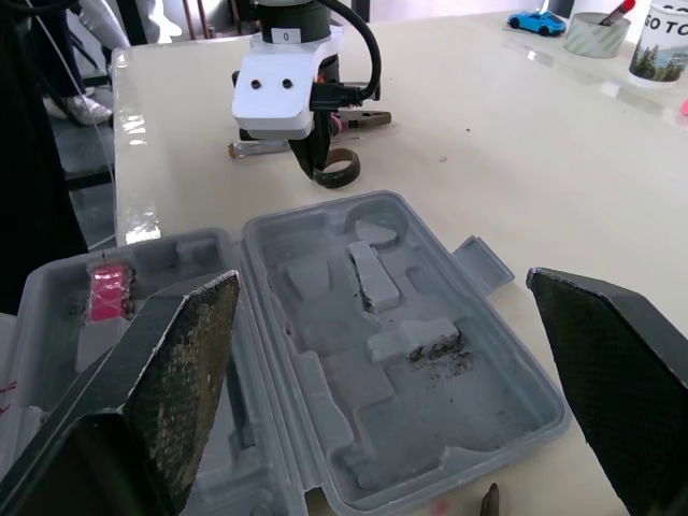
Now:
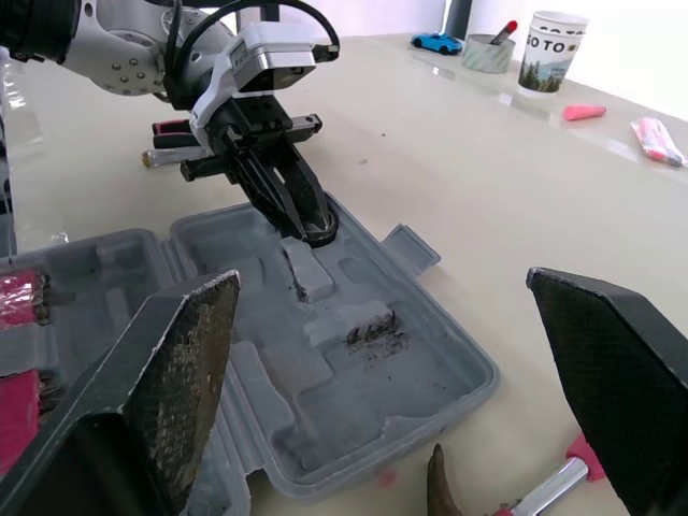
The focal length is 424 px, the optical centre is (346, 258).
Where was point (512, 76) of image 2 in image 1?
[622, 62]
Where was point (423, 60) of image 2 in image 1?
[518, 43]
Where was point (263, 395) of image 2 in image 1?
[323, 407]
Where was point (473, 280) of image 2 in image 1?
hidden
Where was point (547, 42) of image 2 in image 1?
[671, 23]
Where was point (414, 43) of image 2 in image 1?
[510, 23]
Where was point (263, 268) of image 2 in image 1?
[333, 272]
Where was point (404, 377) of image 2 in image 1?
[467, 403]
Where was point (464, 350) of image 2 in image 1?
[535, 382]
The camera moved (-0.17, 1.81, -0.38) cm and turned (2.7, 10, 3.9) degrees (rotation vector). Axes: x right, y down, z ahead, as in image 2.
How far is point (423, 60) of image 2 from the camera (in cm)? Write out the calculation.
In image 1: (518, 43)
Lens distortion: small
With the camera's turn undone = (518, 43) rotated by (-2.7, -10, -3.9) degrees = (421, 69)
Shift in y = 69 − 60 = 9 px, too small to triangulate
Depth by eye ≈ 75.1 cm
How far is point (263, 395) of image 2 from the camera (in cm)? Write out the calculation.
In image 1: (323, 407)
Lens distortion: small
With the camera's turn undone = (323, 407) rotated by (-2.7, -10, -3.9) degrees = (258, 438)
Shift in y = 438 − 395 = 43 px
Pixels from centre = 438 − 258 = 180 px
Depth = (focal length × move down − pixels from centre × move ahead) ÷ shift = (424 × 1.81 − 180 × (-0.38)) ÷ 43 = (767.44 − (-68.4)) ÷ 43 = 835.84 ÷ 43 = 19.4 cm
